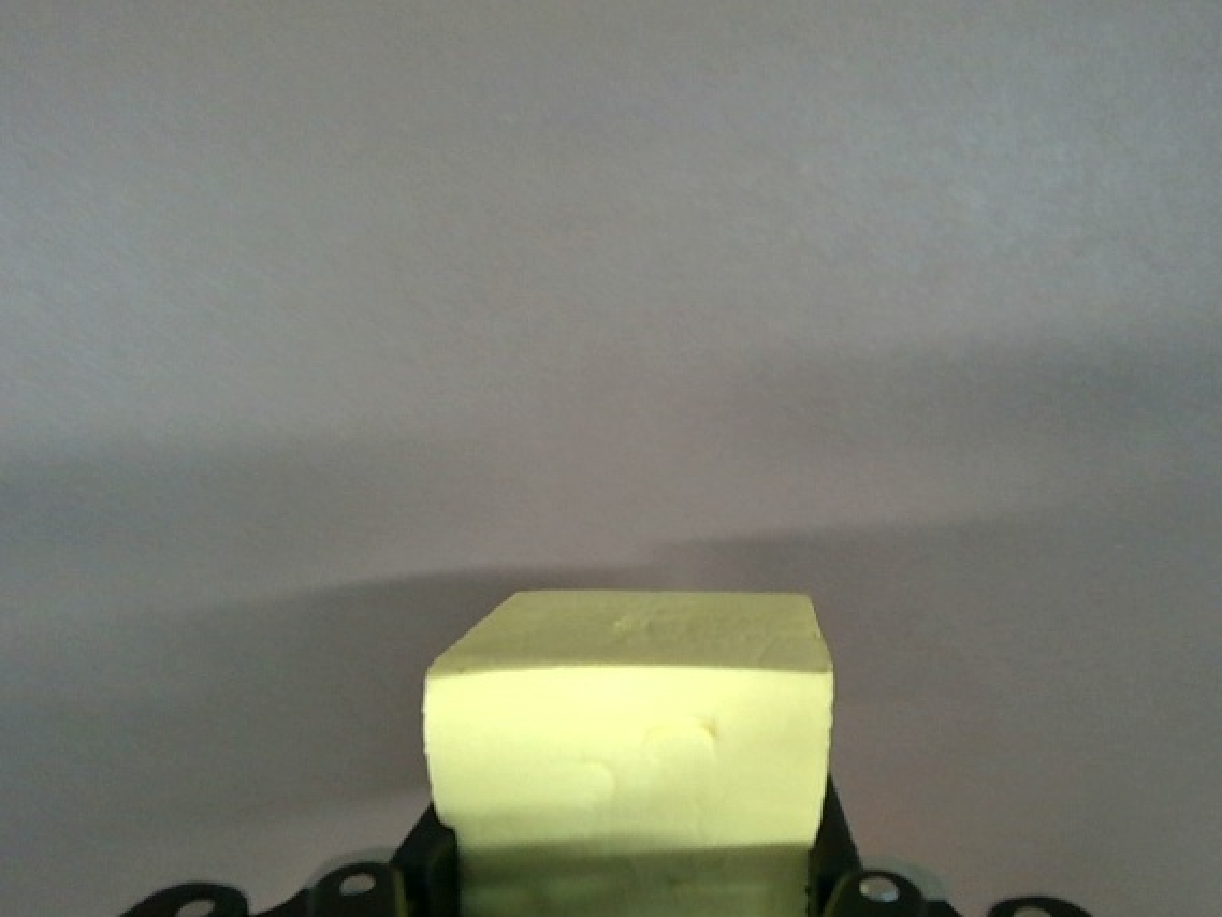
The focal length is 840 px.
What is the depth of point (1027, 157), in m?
0.248
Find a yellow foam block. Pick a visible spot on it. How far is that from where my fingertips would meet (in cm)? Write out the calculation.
Where the fingertips would meet: at (641, 834), depth ~ 16.4 cm
Yellow foam block: at (628, 746), depth ~ 12.6 cm
Forward = object depth - fingertip depth = 12.6 - 16.4 = -3.8 cm
Right of the fingertips ~ 0.0 cm
Down from the fingertips ~ -2.8 cm
Total distance = sqrt(forward**2 + right**2 + down**2) = sqrt((-3.8)**2 + 0.0**2 + (-2.8)**2) = 4.7 cm
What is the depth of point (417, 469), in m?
0.244
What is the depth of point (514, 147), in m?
0.228
